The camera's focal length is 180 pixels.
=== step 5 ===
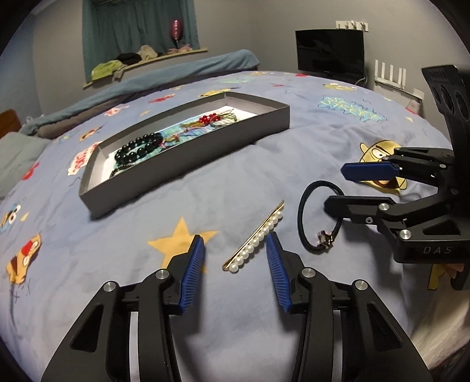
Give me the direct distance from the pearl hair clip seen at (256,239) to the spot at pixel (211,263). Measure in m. Around 0.035 metres, point to point.
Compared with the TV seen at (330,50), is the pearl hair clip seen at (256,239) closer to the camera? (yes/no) Yes.
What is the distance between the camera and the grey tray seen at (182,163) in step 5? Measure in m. It's roughly 0.194 metres from the lens.
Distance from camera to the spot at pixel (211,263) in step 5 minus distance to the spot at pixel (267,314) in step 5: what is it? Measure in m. That's about 0.029 metres.
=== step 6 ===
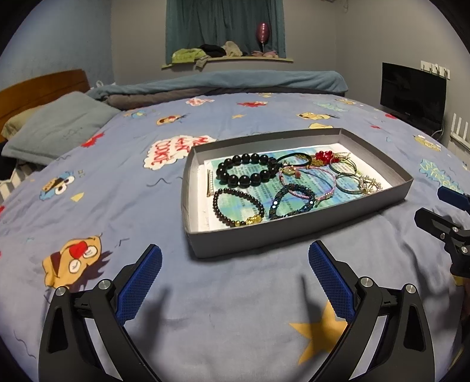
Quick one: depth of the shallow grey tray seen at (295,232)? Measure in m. It's 0.156 metres away.
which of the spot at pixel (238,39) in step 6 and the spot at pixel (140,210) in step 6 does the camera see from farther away The spot at pixel (238,39) in step 6 lies farther out.
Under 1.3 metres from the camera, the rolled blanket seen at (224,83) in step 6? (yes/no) Yes.
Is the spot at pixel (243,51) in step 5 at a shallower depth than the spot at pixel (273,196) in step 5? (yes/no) No.
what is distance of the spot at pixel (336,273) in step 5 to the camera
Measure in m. About 0.098 metres.
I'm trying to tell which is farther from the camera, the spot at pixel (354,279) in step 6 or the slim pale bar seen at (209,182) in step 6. The slim pale bar seen at (209,182) in step 6 is more distant.
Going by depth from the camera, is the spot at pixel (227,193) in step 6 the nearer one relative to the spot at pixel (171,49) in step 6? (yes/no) Yes.
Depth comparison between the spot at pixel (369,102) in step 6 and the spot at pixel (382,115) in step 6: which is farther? The spot at pixel (369,102) in step 6 is the more distant one.
